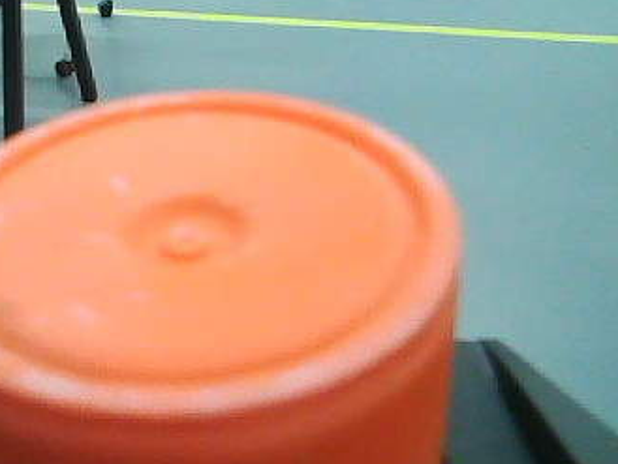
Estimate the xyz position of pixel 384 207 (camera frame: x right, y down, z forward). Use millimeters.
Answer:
(6, -2, 82)

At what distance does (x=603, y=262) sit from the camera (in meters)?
1.943

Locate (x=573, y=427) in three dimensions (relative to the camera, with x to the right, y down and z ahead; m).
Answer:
(0.024, 0.018, 0.093)

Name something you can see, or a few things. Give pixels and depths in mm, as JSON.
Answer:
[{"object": "orange capacitor", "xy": [192, 352], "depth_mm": 70}]

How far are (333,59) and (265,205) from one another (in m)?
2.727

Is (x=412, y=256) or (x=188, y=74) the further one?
(x=188, y=74)

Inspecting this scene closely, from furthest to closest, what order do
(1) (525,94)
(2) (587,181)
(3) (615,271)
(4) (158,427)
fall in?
(1) (525,94)
(2) (587,181)
(3) (615,271)
(4) (158,427)

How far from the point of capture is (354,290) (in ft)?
0.246

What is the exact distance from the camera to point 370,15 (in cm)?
304.4

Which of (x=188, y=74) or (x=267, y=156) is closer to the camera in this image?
(x=267, y=156)

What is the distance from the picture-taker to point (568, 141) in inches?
92.45

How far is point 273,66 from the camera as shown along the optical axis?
270.7 centimetres

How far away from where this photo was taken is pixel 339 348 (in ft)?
0.232

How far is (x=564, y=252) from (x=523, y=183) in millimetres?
265

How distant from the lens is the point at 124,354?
7.0 cm

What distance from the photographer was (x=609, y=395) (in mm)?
1634

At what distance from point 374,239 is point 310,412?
0.017 m
